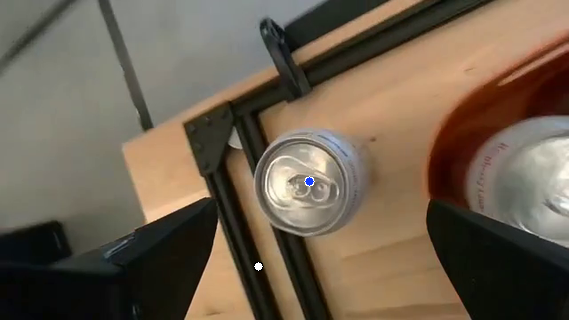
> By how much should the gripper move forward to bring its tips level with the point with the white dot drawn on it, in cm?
15 cm
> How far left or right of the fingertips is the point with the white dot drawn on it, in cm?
left by 4 cm
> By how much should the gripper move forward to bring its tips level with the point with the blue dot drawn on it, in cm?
4 cm
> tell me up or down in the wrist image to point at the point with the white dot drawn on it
down
